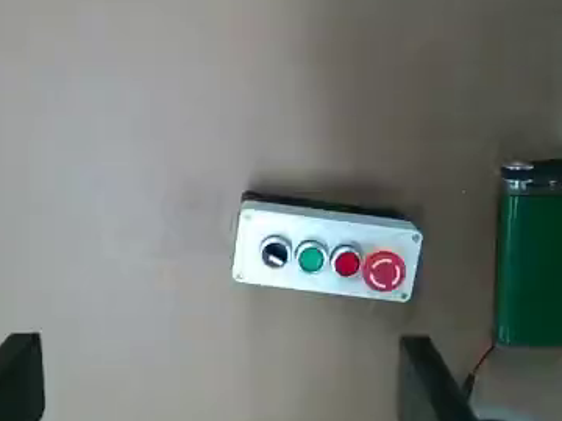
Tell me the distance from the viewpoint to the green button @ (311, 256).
552mm.
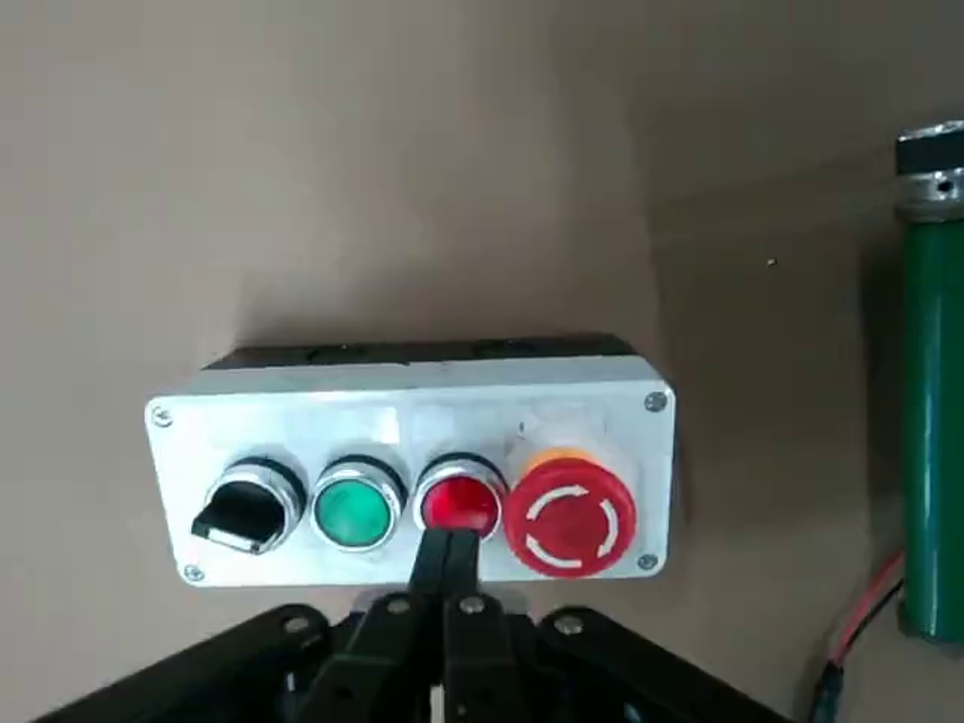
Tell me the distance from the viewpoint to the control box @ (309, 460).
188mm.
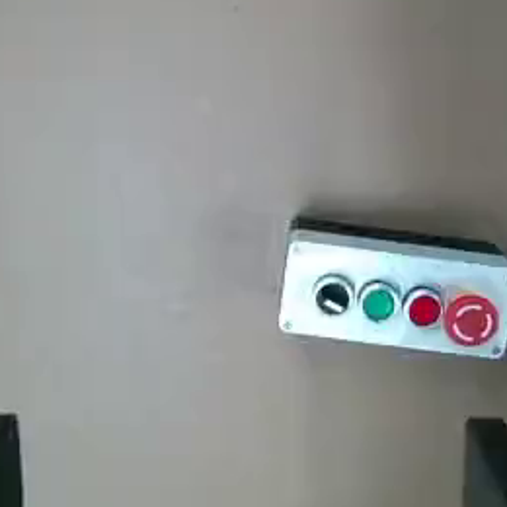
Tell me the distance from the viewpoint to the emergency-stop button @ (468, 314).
538mm.
